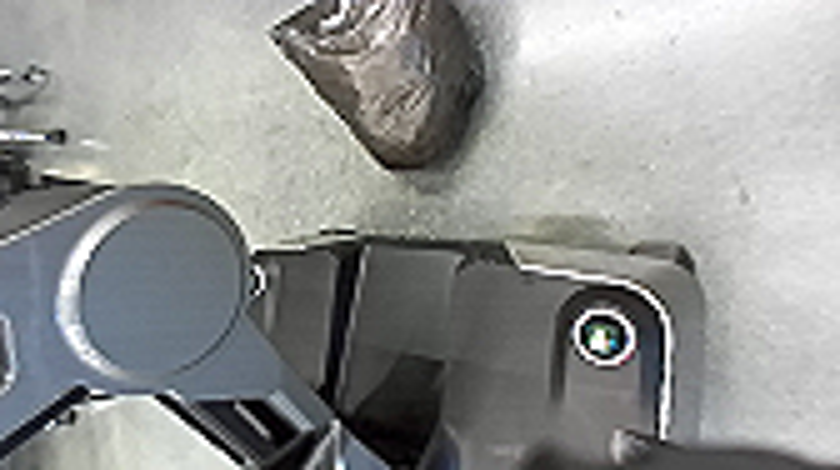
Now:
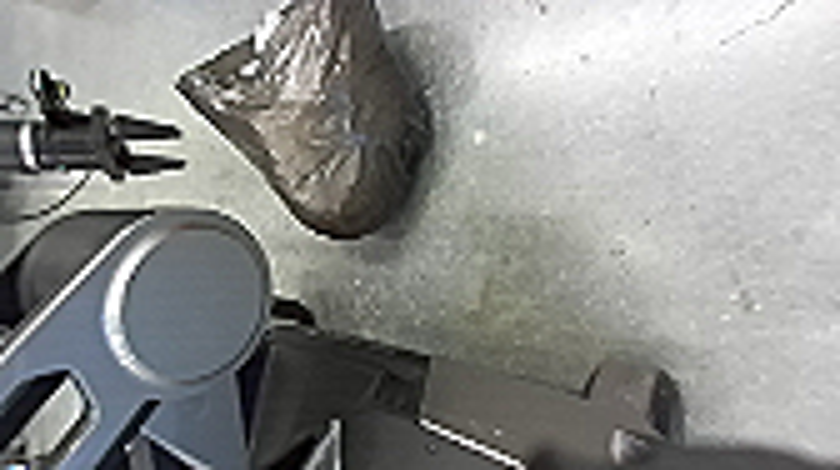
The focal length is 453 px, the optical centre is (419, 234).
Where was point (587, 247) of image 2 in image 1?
[619, 165]
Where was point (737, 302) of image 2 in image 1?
[737, 196]
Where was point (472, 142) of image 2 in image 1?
[519, 87]
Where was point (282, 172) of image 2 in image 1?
[365, 109]
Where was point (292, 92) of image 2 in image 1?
[383, 37]
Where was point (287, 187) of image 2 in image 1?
[368, 122]
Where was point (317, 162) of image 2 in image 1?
[398, 98]
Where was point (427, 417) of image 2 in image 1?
[523, 264]
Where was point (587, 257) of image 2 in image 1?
[618, 173]
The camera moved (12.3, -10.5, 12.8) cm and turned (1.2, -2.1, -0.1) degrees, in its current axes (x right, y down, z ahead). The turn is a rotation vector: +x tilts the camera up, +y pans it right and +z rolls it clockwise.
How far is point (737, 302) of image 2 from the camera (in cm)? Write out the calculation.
Match in image 1: (737, 196)
Lens distortion: small
Without the rotation = (737, 196) rotated by (-1.2, 2.1, 0.1) degrees = (762, 205)
Disparity in y = 205 - 302 = -97 px
Pixels from centre = 205 - 234 = -29 px
Depth = (focal length × move down - pixels from centre × move ahead) / disparity = (453 × (-10.5) - (-29) × 12.8) / (-97) = (-4756.5 - (-371.2)) / (-97) = -4385.3 / (-97) = 45.2 cm
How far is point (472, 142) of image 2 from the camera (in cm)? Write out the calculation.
Match in image 1: (519, 87)
Lens distortion: small
Without the rotation = (519, 87) rotated by (-1.2, 2.1, 0.1) degrees = (536, 96)
Disparity in x = 536 - 472 = 64 px
Pixels from centre = 536 - 419 = 117 px
Depth = (focal length × move right - pixels from centre × move ahead) / disparity = (453 × 12.3 - 117 × 12.8) / 64 = (5571.9 - 1497.6) / 64 = 4074.3 / 64 = 63.7 cm
